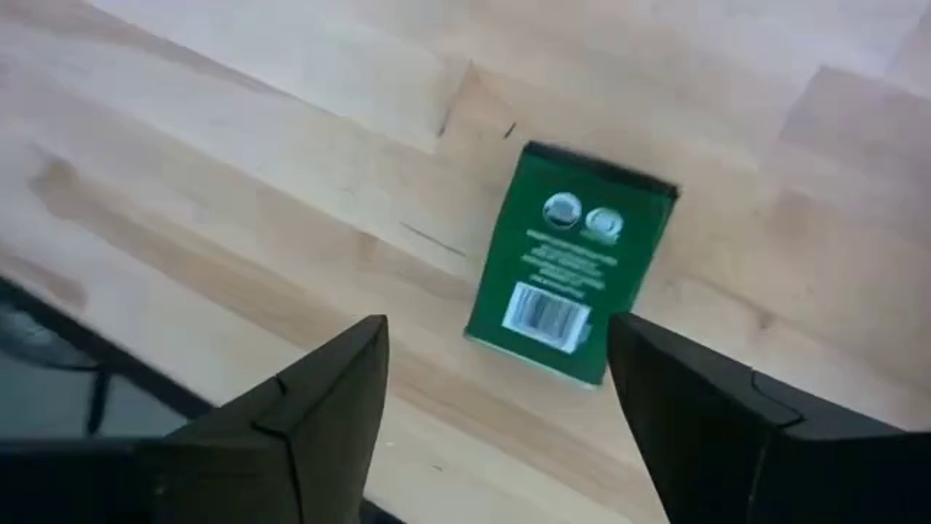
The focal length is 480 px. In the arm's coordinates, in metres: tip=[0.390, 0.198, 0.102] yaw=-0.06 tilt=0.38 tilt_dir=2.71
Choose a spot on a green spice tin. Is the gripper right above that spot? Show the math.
Green spice tin: pixel (572, 265)
Going straight down, the gripper lands at: (561, 268)
Error right in the picture ~ 0.004 m
Error up in the picture ~ 0.001 m
Picture right, in the arm's axes = (cos(yaw), sin(yaw)) = (cos(-0.06), sin(-0.06)) = (0.998, -0.060)
Picture up, in the arm's axes = (-sin(yaw), cos(yaw)) = (0.060, 0.998)
Move = error right * picture right + error up * picture up = 0.004 * (0.998, -0.060) + 0.001 * (0.060, 0.998) = (0.004, 0.001) m
Goal = tip + move = (0.390, 0.198) + (0.004, 0.001) = (0.394, 0.199) m
Length of the move = sqrt(0.004**2 + 0.001**2) = 0.004 m
Lined up (within 0.02 m)? 0.004 < 0.02, so yes
